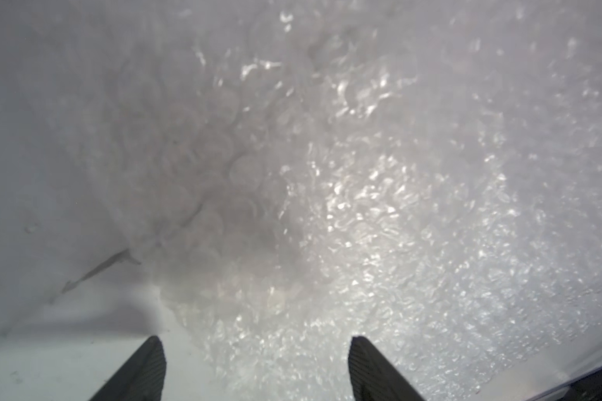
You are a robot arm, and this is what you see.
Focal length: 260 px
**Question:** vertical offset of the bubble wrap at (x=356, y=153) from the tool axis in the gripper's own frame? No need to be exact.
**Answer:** 6 cm up

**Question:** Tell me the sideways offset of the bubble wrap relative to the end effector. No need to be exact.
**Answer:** 3 cm to the right

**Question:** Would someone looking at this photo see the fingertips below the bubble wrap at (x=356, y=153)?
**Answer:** yes

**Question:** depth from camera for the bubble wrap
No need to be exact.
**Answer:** approximately 9 cm

